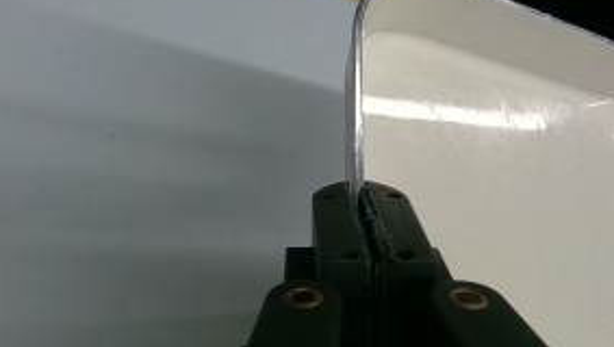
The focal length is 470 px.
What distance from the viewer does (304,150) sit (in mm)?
256

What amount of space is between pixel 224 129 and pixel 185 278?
0.079m

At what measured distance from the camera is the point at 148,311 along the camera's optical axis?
17.7cm

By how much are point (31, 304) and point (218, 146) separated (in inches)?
4.06

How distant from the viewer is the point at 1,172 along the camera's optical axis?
17.1 centimetres

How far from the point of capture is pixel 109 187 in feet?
0.622

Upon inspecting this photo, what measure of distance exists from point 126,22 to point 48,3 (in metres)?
0.033

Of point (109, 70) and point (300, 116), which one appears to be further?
point (300, 116)

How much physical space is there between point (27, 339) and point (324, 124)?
0.178m

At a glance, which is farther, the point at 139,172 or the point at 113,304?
the point at 139,172

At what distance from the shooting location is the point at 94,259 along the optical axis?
0.174 metres

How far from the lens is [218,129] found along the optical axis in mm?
232

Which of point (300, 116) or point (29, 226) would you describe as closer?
point (29, 226)

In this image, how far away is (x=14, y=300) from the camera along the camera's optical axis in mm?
155

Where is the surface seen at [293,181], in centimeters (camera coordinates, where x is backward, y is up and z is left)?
(-24.3, -0.4, 0.7)

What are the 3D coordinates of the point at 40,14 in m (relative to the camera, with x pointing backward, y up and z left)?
(-0.208, 0.069, 0.116)

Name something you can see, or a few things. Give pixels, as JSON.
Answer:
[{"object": "white dish", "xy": [549, 215]}]

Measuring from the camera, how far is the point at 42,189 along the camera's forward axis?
0.176 m
